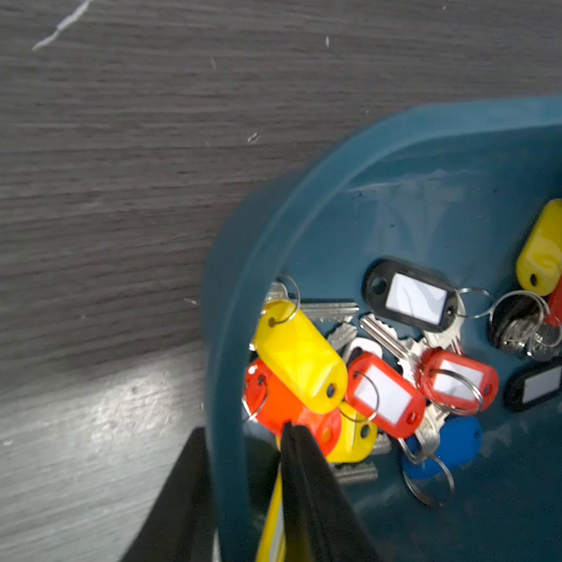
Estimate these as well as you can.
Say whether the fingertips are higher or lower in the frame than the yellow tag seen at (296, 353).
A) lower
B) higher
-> A
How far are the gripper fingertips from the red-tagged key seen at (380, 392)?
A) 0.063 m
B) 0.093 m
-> A
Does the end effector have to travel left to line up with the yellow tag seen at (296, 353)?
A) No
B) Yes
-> A
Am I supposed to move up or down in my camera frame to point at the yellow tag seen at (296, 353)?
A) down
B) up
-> B
